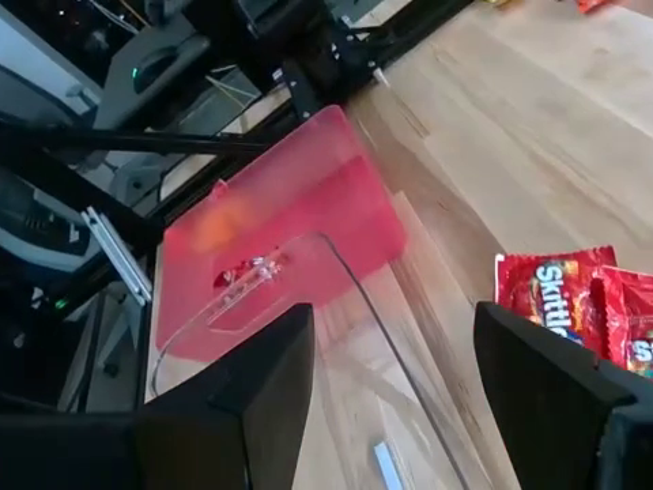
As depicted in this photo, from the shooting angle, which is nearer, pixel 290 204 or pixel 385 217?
pixel 385 217

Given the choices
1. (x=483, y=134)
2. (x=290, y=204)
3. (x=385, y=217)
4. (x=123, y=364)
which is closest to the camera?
(x=385, y=217)

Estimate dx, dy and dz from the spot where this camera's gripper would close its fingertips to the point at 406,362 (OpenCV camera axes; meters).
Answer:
(0.042, 0.071, 0.225)

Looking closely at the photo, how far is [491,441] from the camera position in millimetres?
267

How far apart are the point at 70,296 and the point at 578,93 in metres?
0.77

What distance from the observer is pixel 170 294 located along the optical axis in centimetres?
47.4

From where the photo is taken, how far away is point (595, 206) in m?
0.31

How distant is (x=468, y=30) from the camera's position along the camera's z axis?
520 mm

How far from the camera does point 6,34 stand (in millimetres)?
2919

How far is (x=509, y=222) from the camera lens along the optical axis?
13.53 inches

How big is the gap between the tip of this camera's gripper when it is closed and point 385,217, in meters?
0.24

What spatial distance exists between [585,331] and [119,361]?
2.30 m

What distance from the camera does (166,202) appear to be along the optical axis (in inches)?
27.57

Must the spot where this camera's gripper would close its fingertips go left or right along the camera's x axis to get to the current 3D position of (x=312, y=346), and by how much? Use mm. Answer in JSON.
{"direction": "left", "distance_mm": 22}

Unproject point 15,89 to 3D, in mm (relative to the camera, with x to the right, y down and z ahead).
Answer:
(-1937, -975, 2890)

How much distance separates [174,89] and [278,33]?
1.795 feet

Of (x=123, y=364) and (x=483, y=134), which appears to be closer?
(x=483, y=134)

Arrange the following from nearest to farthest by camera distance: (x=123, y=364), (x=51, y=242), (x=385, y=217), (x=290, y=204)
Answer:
(x=385, y=217) < (x=290, y=204) < (x=51, y=242) < (x=123, y=364)

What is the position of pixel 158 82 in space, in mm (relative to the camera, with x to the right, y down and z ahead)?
(-358, -349, 972)

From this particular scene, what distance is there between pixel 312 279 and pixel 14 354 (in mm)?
2338

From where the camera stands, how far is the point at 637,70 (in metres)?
0.35

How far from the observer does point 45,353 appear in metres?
2.25

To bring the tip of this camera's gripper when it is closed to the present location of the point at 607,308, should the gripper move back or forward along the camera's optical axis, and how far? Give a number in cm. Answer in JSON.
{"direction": "forward", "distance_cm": 12.9}

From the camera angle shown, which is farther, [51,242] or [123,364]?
[123,364]

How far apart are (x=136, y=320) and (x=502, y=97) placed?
1.729 ft

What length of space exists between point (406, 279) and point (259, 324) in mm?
128

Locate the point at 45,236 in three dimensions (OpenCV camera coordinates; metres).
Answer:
(-1.025, -0.033, 1.687)
